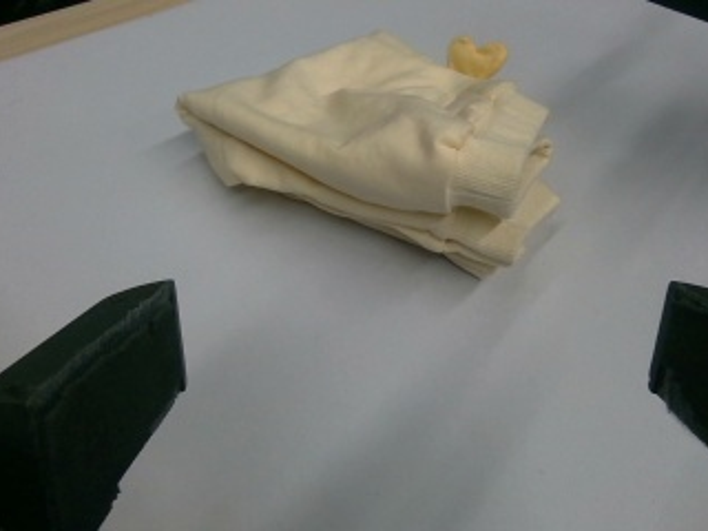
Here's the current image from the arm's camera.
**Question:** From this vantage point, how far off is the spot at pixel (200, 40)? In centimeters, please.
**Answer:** About 38.3 centimeters

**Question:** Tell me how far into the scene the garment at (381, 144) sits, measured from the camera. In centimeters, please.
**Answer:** About 20.9 centimeters

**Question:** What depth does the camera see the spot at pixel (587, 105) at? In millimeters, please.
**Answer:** About 357 millimeters

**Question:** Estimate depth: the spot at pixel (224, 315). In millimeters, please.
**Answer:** About 232 millimeters

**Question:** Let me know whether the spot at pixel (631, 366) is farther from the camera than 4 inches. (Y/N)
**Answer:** Y

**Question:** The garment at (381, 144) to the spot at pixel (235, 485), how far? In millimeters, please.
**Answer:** About 150 millimeters

